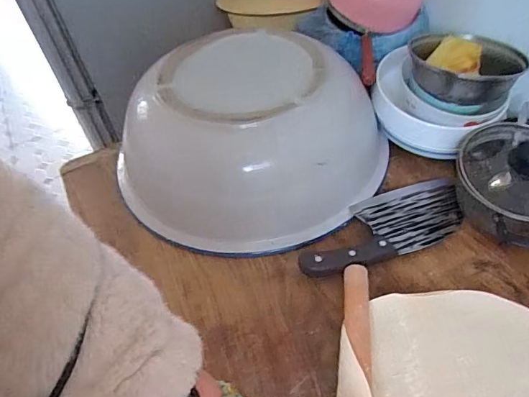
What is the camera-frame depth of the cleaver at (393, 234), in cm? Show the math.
Opposite edges: (298, 258), (461, 210)
True size across the view ≈ 21.0 cm
Size in the image = √((461 − 298)² + (258 − 210)²) = 170 px
Focal length ≈ 430 px
Depth = focal length × true size / size in the image = 430 × 21.0 / 170 = 53.1 cm
